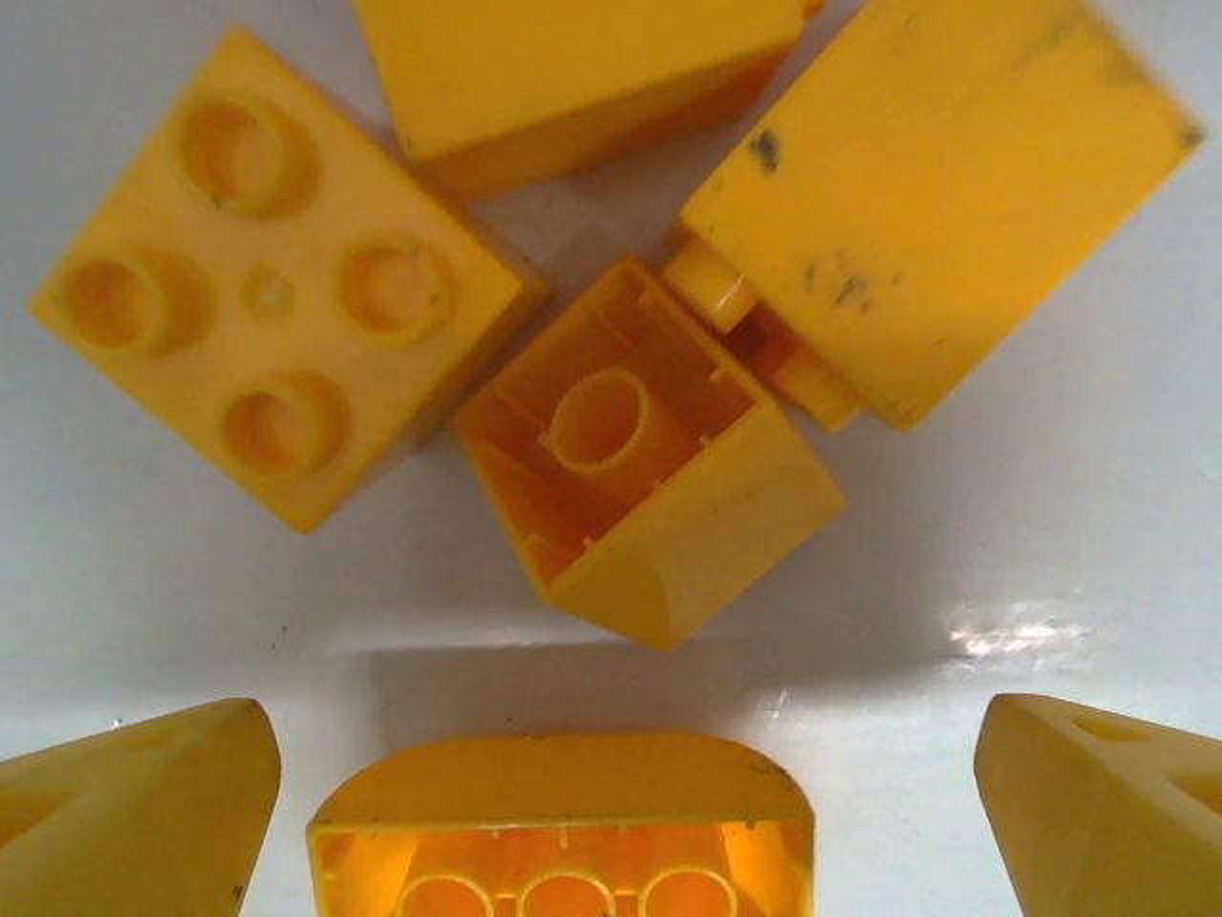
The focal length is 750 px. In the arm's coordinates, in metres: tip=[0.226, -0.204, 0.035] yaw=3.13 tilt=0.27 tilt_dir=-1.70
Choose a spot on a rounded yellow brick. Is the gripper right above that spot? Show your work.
Rounded yellow brick: pixel (564, 822)
Going straight down, the gripper lands at: (619, 663)
Offset right in the picture ≈ -0.008 m
Offset up in the picture ≈ -0.012 m
Picture right, in the arm's axes = (cos(yaw), sin(yaw)) = (cos(3.13), sin(3.13)) = (-1.000, 0.012)
Picture up, in the arm's axes = (-sin(yaw), cos(yaw)) = (-0.012, -1.000)
Move = offset right × picture right + offset up × picture up = -0.008 × (-1.000, 0.012) + (-0.012) × (-0.012, -1.000) = (0.008, 0.012) m
Goal = tip + move = (0.226, -0.204) + (0.008, 0.012) = (0.234, -0.192) m
Length of the move = √(0.008² + 0.012²) = 0.014 m
Lined up (within 0.02 m)? 0.014 < 0.02, so yes
